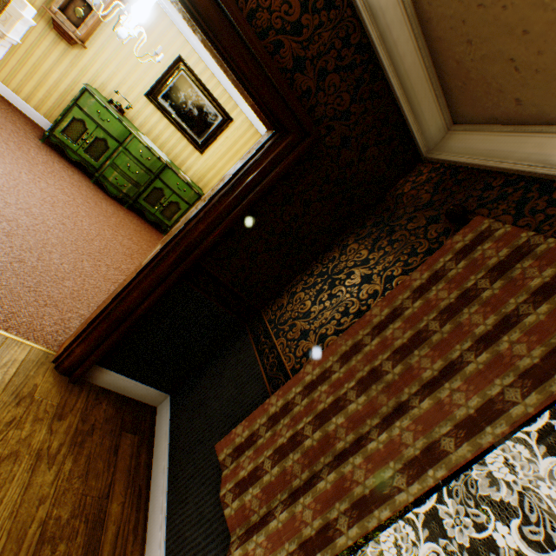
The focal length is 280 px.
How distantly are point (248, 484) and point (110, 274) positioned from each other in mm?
2956

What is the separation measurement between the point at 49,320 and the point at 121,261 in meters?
1.66

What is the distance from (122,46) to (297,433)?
6.61 m

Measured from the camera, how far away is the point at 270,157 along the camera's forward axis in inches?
68.7

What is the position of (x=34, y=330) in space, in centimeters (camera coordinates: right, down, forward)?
(-184, 40, 210)

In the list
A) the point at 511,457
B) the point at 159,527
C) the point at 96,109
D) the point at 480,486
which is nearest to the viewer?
the point at 511,457

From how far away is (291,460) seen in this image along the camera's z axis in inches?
50.8

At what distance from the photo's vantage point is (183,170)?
6074 millimetres

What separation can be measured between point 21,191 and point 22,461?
3.06 metres

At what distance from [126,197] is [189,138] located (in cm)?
182

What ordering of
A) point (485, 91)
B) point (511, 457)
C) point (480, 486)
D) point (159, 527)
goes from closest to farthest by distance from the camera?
point (511, 457) < point (480, 486) < point (485, 91) < point (159, 527)

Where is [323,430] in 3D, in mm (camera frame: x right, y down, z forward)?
(208, 696, 1269)

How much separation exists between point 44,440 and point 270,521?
1.43m

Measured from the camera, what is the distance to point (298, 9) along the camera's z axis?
4.83 feet

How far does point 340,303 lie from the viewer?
5.90ft

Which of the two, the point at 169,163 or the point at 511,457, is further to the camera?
the point at 169,163

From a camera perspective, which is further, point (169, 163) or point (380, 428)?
point (169, 163)

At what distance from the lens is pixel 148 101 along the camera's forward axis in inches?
210

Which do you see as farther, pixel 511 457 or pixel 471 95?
pixel 471 95

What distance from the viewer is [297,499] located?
3.77ft

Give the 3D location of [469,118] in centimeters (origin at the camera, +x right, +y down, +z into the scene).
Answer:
(122, -101, 176)

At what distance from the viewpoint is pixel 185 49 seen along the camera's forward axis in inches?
203

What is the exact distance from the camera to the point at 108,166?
193 inches
